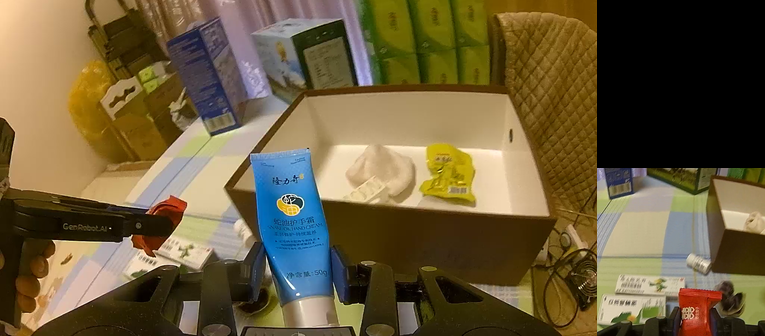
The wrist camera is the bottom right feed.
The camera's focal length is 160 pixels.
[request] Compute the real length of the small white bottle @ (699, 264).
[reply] Around 5.2 centimeters long.
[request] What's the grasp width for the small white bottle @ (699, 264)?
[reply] That'd be about 3.0 centimeters.
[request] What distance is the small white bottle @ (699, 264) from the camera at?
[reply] 32.3 centimeters from the camera.
